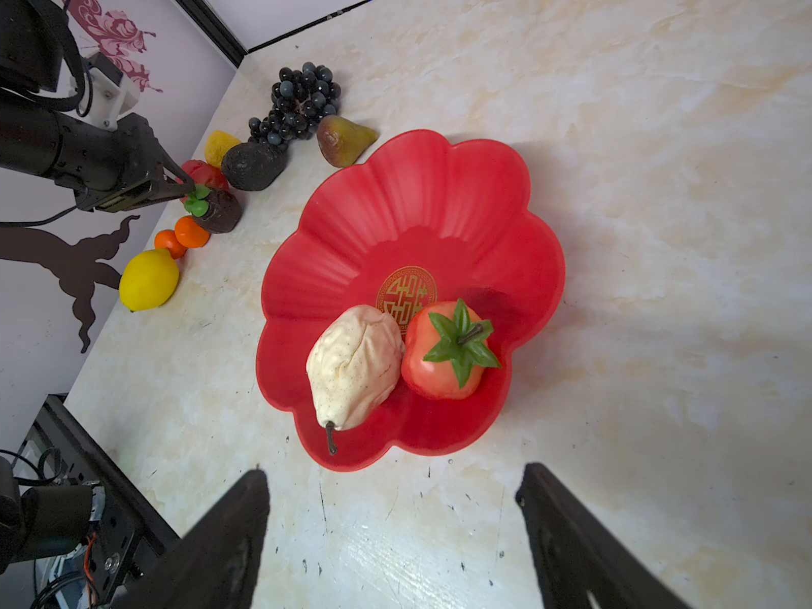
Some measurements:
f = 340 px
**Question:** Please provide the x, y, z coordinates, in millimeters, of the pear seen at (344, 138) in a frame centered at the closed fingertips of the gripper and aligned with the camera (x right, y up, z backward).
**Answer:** (-56, 210, -281)

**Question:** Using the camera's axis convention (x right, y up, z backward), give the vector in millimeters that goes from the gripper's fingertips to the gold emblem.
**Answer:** (12, 53, -208)

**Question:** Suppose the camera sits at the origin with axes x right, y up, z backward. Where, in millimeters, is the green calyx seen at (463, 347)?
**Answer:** (40, -30, -202)

